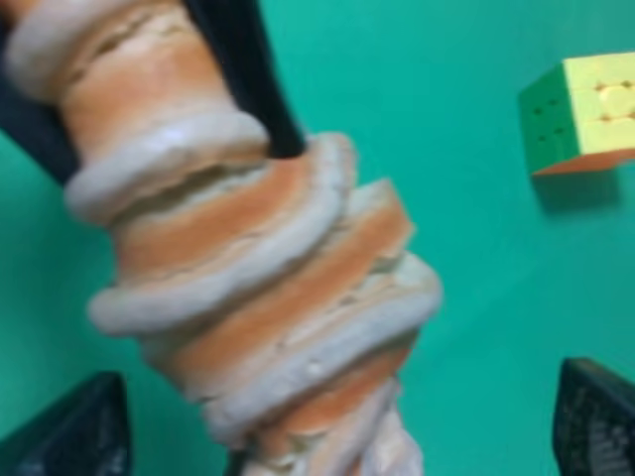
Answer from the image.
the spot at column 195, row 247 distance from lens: 12.9cm
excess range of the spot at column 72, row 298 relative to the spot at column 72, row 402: 22.1cm
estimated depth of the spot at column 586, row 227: 40.8cm
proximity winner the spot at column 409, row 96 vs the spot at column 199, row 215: The spot at column 199, row 215
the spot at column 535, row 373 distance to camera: 38.7cm
